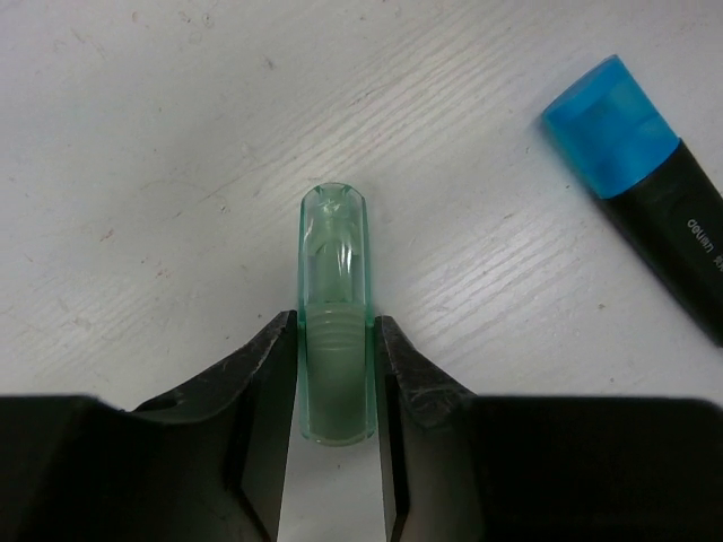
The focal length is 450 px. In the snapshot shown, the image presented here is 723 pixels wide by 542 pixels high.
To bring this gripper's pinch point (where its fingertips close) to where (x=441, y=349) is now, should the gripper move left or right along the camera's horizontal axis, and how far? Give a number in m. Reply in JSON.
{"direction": "right", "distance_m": 0.035}

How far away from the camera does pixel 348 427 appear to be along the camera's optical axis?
0.14 meters

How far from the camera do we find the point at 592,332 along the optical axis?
5.86 inches

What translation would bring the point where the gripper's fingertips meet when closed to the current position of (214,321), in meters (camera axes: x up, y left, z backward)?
(0.001, 0.042, -0.001)

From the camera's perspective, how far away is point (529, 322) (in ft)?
0.49

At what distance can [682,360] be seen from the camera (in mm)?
150

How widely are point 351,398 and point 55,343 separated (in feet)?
0.34

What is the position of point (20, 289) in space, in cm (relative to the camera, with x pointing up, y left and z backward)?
(-0.5, 11.3, -14.9)

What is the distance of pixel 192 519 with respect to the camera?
5.8cm

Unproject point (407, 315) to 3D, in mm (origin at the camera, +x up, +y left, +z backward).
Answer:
(-13, -18, -149)

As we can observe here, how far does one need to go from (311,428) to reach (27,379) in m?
0.10

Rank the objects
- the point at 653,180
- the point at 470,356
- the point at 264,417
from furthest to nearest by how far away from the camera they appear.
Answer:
the point at 470,356, the point at 653,180, the point at 264,417

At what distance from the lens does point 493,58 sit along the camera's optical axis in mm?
134

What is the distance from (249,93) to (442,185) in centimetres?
6.7

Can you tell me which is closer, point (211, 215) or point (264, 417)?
point (264, 417)

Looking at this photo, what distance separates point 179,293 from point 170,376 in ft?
0.10

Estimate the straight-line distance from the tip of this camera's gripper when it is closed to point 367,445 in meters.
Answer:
0.05

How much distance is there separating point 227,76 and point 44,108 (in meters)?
0.06

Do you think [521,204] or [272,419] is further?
[521,204]

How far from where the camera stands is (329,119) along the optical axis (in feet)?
0.45

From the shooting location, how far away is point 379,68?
13.5 cm

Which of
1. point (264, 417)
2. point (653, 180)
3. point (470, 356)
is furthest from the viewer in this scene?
point (470, 356)

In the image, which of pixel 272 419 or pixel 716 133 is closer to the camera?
pixel 272 419

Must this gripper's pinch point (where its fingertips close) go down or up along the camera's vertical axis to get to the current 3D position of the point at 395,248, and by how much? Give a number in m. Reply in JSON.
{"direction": "up", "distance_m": 0.025}

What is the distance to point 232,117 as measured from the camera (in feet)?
0.46

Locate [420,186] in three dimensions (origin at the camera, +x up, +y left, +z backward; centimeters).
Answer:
(2.8, -2.2, -14.1)

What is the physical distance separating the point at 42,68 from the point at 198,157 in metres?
0.06
